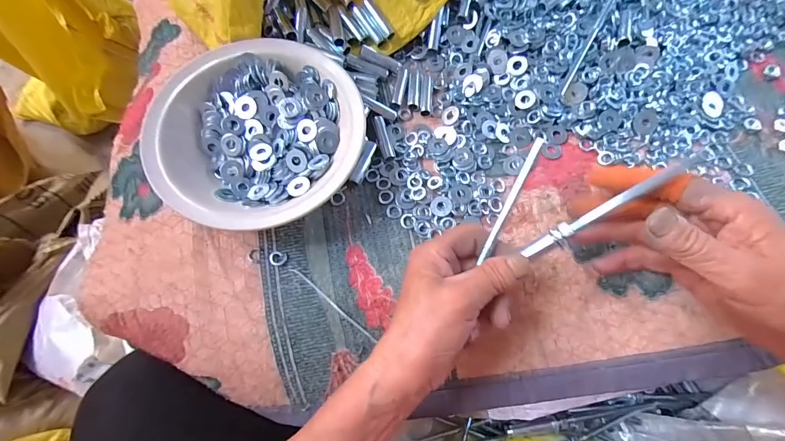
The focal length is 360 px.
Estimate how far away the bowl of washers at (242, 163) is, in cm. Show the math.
Edges: (140, 136), (366, 136)
True size: about 19.1 cm
Size in pixels = 366 - 140 = 226 px
Depth = focal length * true size / size in pixels = 360 * 19.1 / 226 = 30.4 cm
